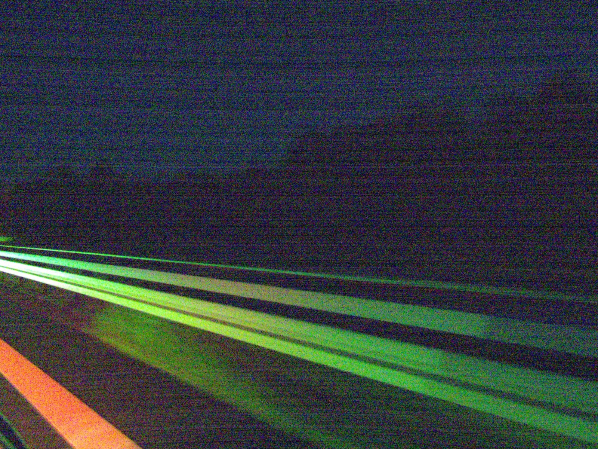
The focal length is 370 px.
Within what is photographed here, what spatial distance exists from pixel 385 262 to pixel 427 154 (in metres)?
10.2

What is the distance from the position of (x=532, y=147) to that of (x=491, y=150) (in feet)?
9.29

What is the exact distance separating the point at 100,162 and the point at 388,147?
56.4m

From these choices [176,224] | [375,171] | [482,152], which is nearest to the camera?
[482,152]

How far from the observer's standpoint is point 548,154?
23.7 m

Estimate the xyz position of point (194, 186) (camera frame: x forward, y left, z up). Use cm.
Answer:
(4578, 1300, 463)

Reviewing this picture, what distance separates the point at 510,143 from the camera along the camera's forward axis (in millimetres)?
24610

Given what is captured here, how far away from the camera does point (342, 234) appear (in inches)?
1176

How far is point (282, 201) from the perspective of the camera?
36045 millimetres

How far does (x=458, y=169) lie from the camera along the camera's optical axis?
1045 inches

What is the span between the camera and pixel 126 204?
5626 centimetres

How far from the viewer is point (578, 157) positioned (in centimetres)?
2326

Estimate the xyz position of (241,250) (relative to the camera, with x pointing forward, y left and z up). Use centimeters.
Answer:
(3304, 518, -228)

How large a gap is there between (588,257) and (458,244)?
690 centimetres

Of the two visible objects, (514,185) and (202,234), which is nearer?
(514,185)

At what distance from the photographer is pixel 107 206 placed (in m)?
59.5

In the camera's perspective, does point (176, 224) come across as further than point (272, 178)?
Yes

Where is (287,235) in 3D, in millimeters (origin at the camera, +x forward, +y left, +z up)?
(34778, 1069, -1009)

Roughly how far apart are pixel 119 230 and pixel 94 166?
95.0 ft

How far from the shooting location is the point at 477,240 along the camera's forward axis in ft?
79.9

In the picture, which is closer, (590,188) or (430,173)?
(590,188)

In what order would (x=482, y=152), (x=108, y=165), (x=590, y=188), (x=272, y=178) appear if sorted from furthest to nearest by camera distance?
(x=108, y=165) > (x=272, y=178) > (x=482, y=152) > (x=590, y=188)

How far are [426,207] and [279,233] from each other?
44.0ft
